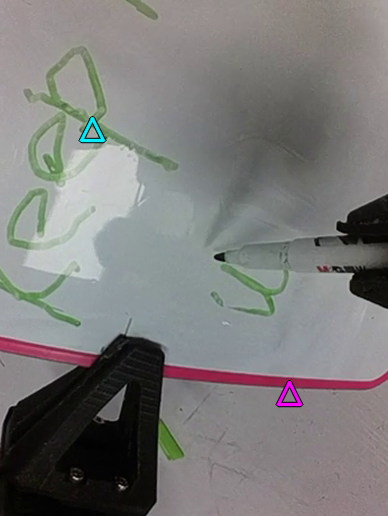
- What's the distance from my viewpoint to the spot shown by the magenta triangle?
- 28.5 cm.
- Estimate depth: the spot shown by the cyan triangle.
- 11.8 cm.
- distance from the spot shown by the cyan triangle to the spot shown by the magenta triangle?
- 24.9 cm.
